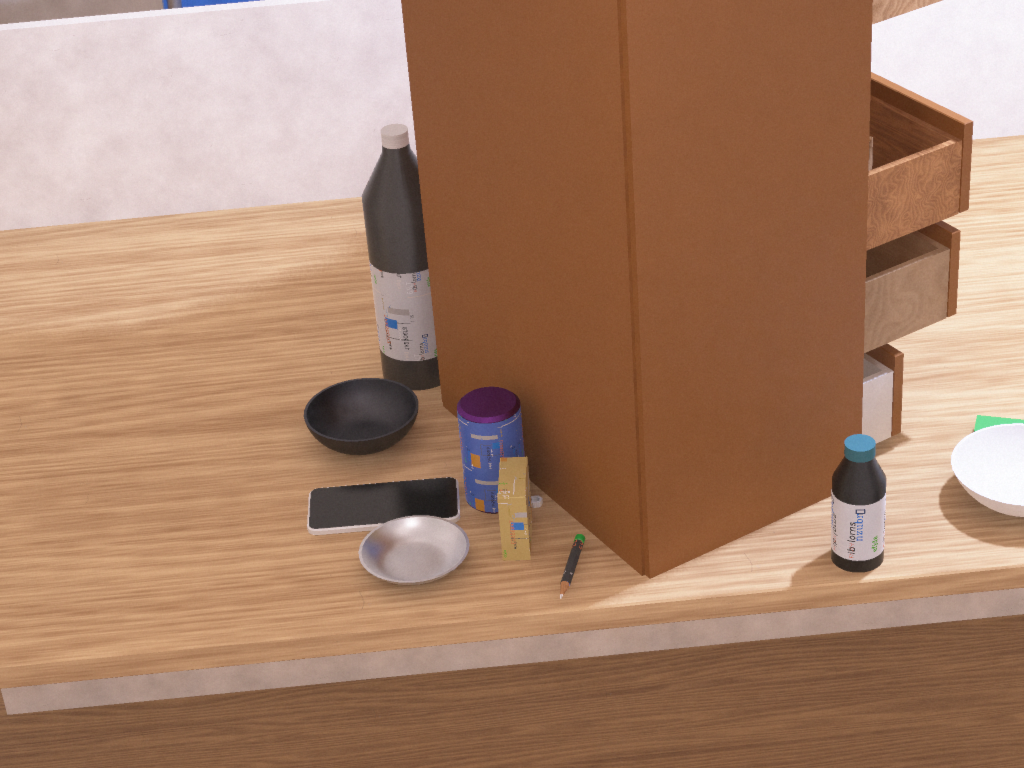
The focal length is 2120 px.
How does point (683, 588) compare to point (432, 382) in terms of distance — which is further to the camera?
point (432, 382)

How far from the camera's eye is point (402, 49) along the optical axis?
275.1 cm

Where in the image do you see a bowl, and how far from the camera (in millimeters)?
(414,549), 2178 millimeters

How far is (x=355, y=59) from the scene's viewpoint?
275.4cm

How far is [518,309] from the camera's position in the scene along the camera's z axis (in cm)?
215.6

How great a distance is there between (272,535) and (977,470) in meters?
0.74

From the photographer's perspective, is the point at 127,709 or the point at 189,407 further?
the point at 127,709

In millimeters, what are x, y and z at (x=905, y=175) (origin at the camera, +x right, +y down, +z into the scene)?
(391, -207, 2104)

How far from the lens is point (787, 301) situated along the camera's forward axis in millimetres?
2050

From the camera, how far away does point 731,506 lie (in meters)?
2.14

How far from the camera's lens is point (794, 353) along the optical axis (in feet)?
6.85

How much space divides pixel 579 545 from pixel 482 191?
0.37 metres

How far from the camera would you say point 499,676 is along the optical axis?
3295 mm

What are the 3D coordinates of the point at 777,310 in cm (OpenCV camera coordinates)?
(25.7, -7.1, 204.8)

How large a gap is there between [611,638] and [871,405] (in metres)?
1.16

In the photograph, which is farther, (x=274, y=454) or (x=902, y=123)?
(x=274, y=454)

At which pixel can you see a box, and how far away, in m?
[515, 508], 2.121 m

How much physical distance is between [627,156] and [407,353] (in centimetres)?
61.0

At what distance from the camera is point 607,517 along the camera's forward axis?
7.033 ft
